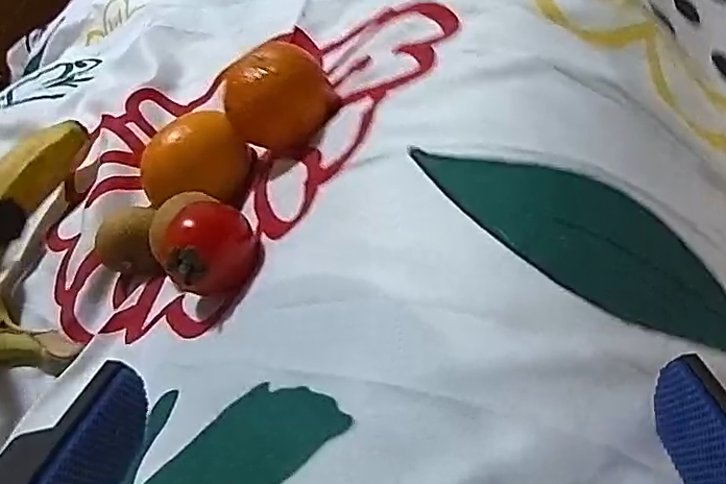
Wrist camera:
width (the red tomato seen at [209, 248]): 1.1 in.
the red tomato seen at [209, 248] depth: 7.2 in.
